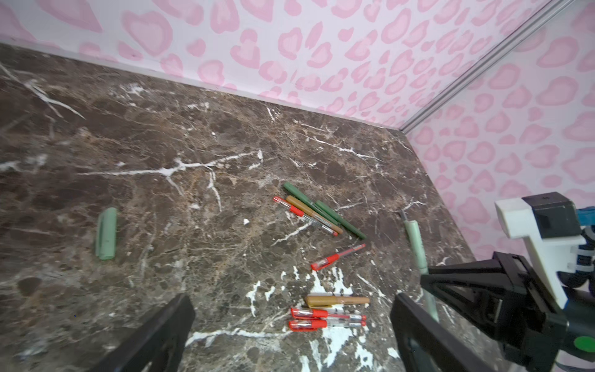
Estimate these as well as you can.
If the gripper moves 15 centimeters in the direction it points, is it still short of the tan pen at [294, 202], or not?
Yep.
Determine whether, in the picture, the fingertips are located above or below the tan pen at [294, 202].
Below.
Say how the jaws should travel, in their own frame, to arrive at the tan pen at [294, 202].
Right by 0.7 centimeters, down by 12.3 centimeters and forward by 28.6 centimeters.
